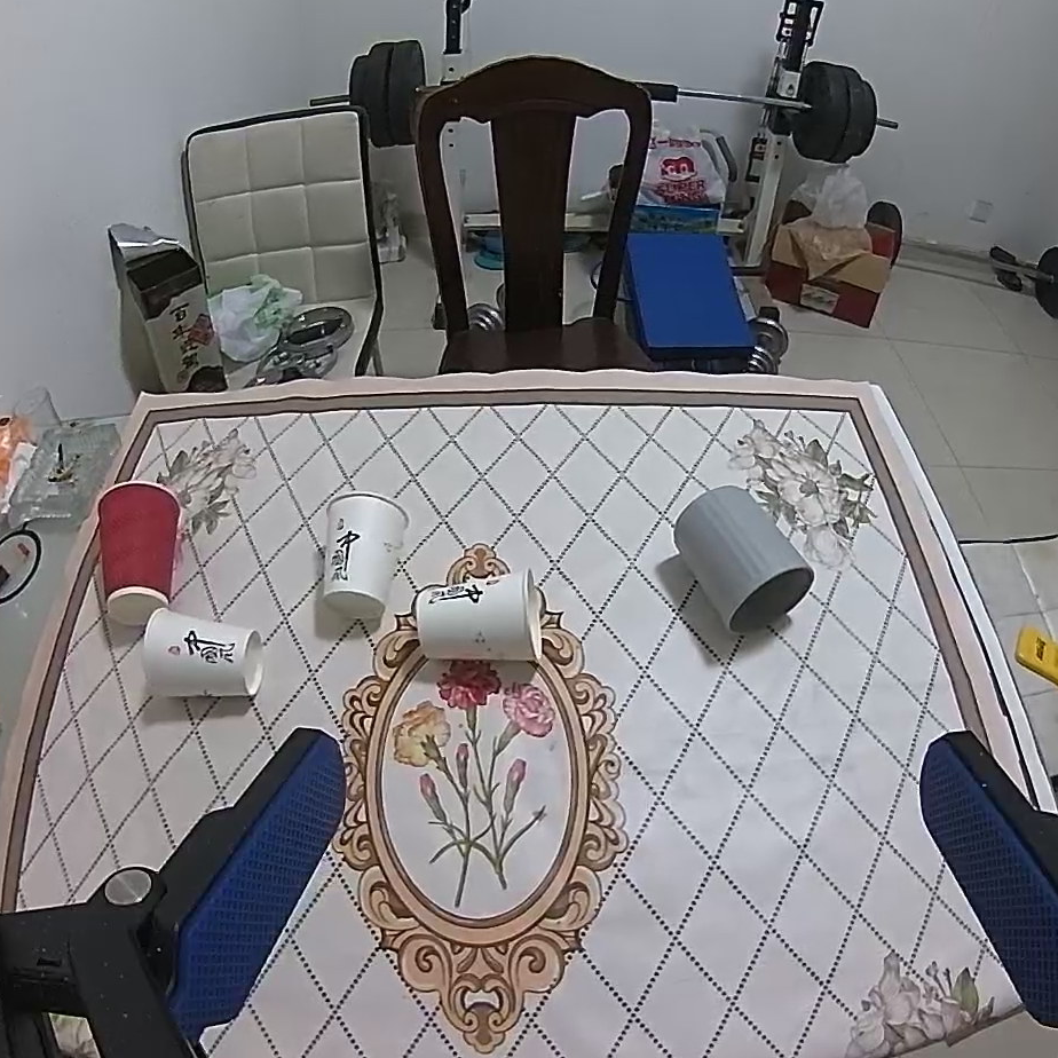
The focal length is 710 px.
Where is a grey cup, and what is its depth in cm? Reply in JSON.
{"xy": [753, 576], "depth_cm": 51.8}
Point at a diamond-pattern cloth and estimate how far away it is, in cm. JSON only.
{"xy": [780, 866], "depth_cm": 45.3}
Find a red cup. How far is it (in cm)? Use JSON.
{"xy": [136, 514], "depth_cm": 50.3}
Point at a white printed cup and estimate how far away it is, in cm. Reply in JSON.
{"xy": [188, 654], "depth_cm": 44.6}
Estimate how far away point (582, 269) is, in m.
2.069
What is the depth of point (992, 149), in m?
2.158
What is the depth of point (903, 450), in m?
0.730
